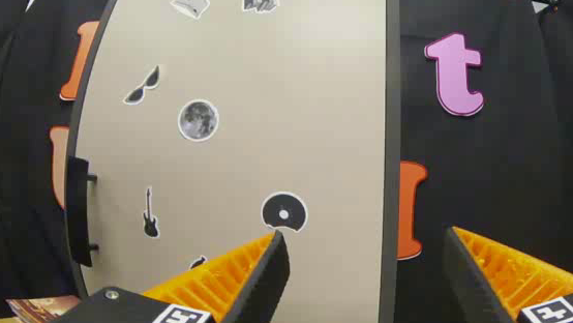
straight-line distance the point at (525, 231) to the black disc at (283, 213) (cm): 86.6
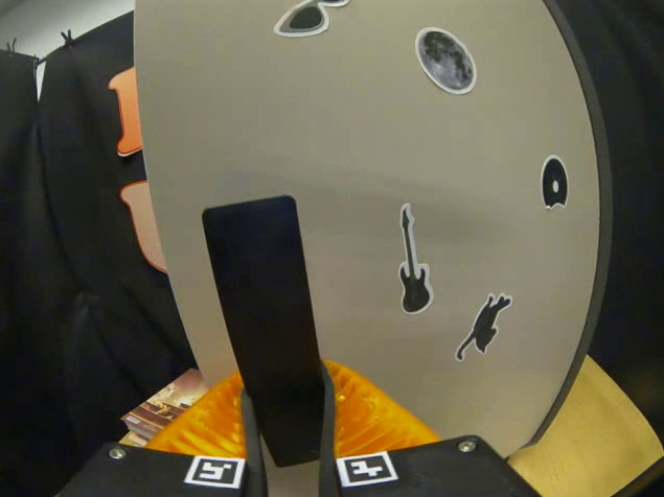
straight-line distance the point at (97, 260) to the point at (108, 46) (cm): 54.6
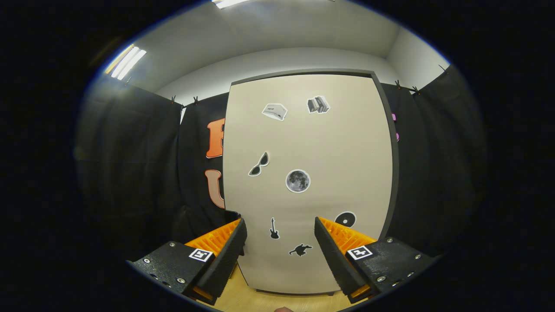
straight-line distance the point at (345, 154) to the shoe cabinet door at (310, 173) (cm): 8.1
